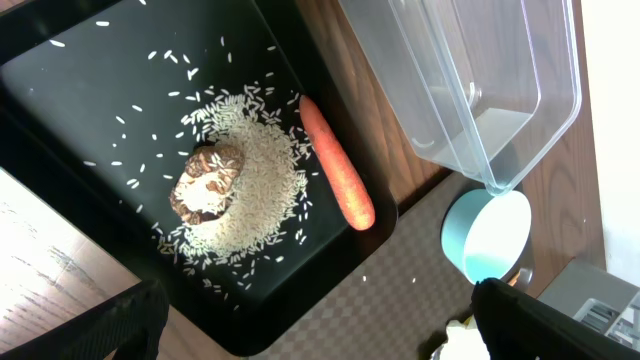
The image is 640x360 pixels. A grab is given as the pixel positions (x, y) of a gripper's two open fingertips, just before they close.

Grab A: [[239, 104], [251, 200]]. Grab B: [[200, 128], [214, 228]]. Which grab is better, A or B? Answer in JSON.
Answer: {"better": "B", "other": "slips"}

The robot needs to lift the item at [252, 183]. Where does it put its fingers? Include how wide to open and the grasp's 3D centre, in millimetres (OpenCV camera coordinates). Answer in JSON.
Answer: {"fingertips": [[211, 129], [225, 224]], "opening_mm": 77, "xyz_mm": [-79, -1, 249]}

